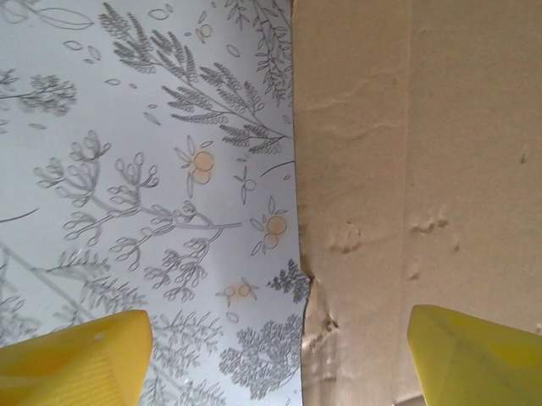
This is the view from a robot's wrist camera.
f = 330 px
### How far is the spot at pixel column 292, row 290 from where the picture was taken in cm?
21.1 cm

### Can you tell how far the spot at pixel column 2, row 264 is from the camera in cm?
14.9 cm

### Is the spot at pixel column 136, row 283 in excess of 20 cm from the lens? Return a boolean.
False

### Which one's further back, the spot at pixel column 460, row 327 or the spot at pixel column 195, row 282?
The spot at pixel column 195, row 282

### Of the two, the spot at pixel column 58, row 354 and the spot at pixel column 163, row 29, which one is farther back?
The spot at pixel column 163, row 29

